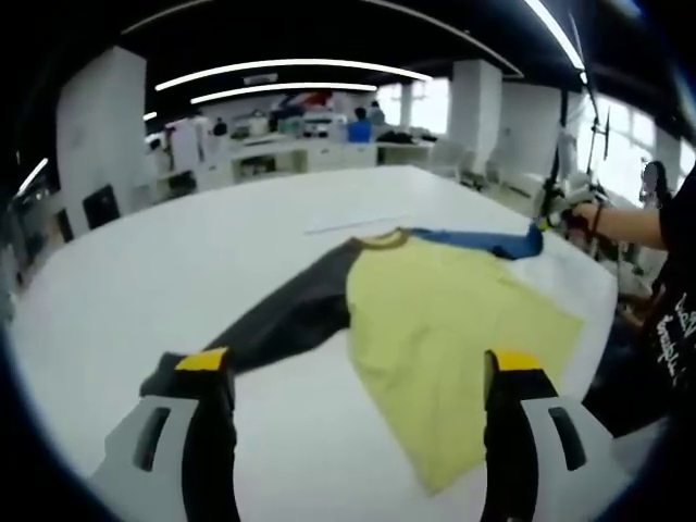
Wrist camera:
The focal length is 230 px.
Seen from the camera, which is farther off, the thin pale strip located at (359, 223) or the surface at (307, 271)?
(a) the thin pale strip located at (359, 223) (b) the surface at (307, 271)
(a) the thin pale strip located at (359, 223)
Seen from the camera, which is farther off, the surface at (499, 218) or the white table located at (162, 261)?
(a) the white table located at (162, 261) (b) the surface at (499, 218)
(b) the surface at (499, 218)
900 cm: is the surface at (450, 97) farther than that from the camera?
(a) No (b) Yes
(a) No
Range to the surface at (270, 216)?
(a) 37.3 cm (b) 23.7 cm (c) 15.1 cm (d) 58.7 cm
(d) 58.7 cm
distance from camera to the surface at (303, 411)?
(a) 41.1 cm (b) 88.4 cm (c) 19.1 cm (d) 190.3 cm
(c) 19.1 cm
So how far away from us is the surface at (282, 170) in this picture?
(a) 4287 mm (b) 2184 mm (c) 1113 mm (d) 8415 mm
(a) 4287 mm
